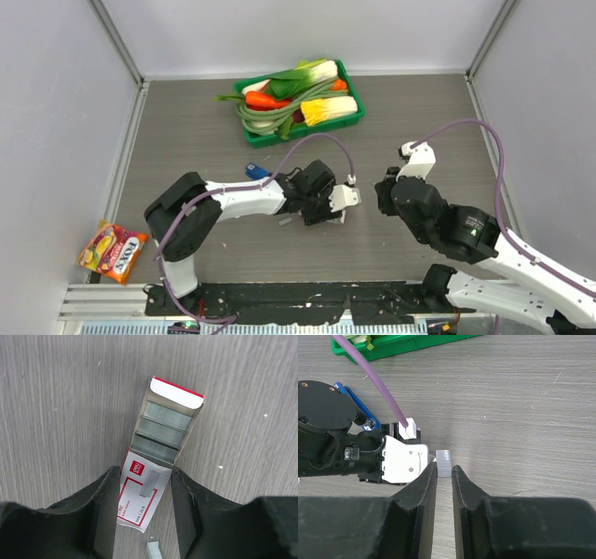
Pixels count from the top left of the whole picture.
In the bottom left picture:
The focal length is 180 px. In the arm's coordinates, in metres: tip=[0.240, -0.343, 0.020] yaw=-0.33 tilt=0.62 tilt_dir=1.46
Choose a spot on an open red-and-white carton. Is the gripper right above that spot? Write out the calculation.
Open red-and-white carton: pixel (142, 498)
Where the gripper would land: (145, 470)
Error right in the picture: about 0.000 m
Error up in the picture: about -0.020 m
Picture right, in the arm's axes = (cos(yaw), sin(yaw)) = (cos(-0.33), sin(-0.33)) = (0.946, -0.324)
Picture up, in the arm's axes = (-sin(yaw), cos(yaw)) = (0.324, 0.946)
Move = error right * picture right + error up * picture up = 0.000 * (0.946, -0.324) + (-0.020) * (0.324, 0.946) = (-0.006, -0.019) m
New position = tip + move = (0.240, -0.343) + (-0.006, -0.019) = (0.234, -0.362) m
Length of the move = sqrt((-0.006)^2 + (-0.019)^2) = 0.01992 m
Lined up (within 0.02 m)? 0.01992 < 0.02, so yes
